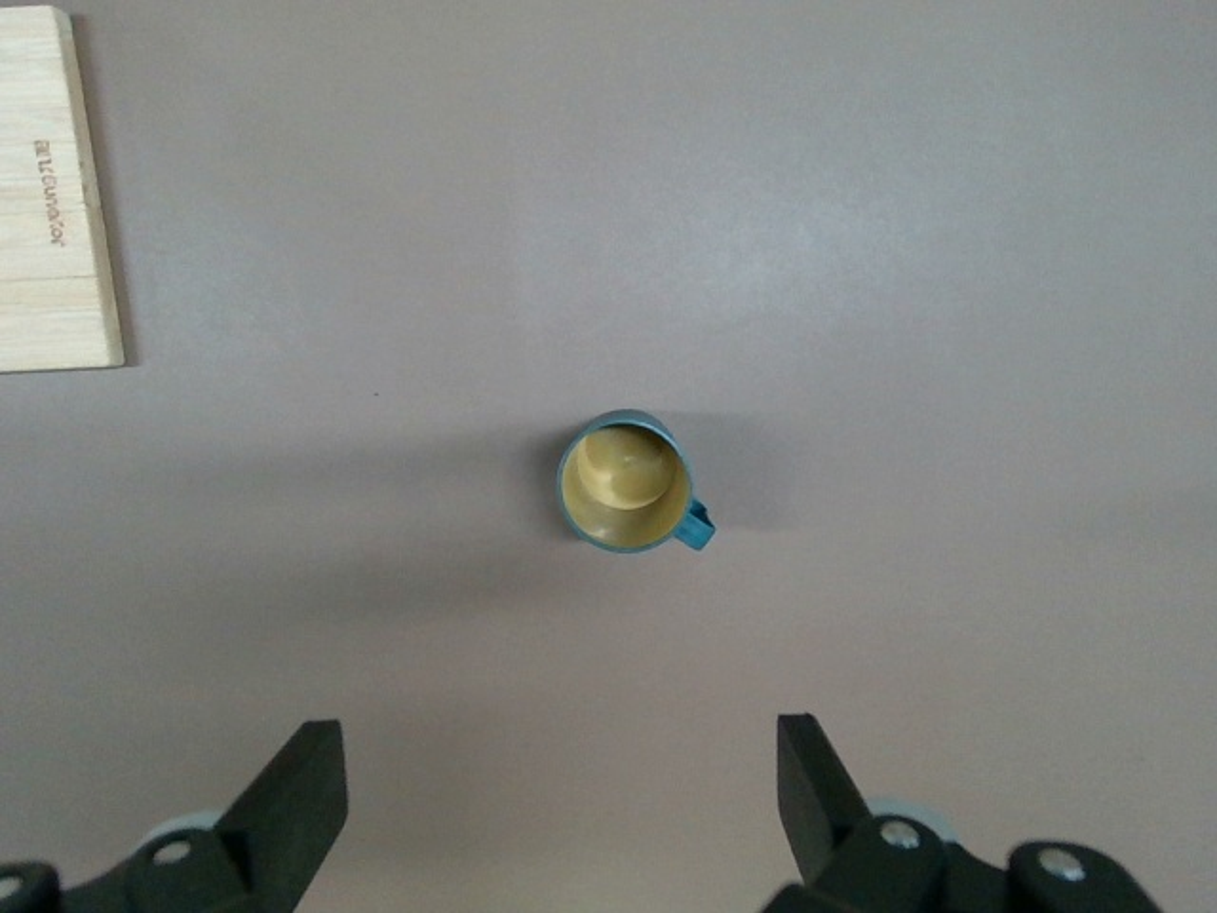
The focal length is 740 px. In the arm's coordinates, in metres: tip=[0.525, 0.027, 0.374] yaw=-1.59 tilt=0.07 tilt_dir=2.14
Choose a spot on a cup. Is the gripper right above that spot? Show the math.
Cup: pixel (628, 499)
Going straight down, the gripper lands at: (624, 460)
Gap right in the image ≈ 0.003 m
Gap up in the image ≈ -0.028 m
Image right, in the arm's axes = (cos(yaw), sin(yaw)) = (cos(-1.59), sin(-1.59)) = (-0.019, -1.000)
Image up, in the arm's axes = (-sin(yaw), cos(yaw)) = (1.000, -0.019)
Move = gap right × image right + gap up × image up = 0.003 × (-0.019, -1.000) + (-0.028) × (1.000, -0.019) = (-0.028, -0.002) m
Target = tip + move = (0.525, 0.027) + (-0.028, -0.002) = (0.497, 0.025) m
Distance to move = √((-0.028)² + (-0.002)²) = 0.028 m
Lined up (within 0.02 m)? 0.028 ≥ 0.02, so no
